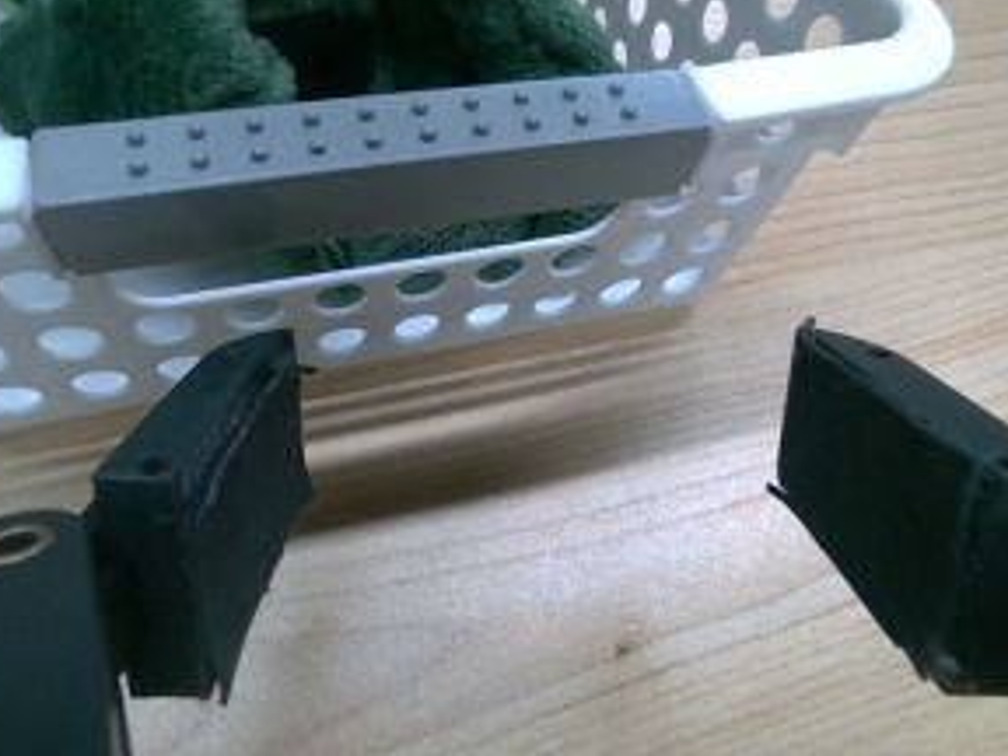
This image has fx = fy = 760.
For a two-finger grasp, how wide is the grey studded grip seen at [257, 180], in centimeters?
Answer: 1.6 centimeters
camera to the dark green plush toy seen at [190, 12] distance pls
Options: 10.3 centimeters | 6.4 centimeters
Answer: 10.3 centimeters
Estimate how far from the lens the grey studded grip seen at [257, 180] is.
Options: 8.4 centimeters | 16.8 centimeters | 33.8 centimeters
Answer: 8.4 centimeters
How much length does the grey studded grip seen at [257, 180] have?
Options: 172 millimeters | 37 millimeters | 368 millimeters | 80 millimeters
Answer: 80 millimeters
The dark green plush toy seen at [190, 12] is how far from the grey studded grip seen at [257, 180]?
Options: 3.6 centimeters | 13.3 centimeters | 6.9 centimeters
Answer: 3.6 centimeters
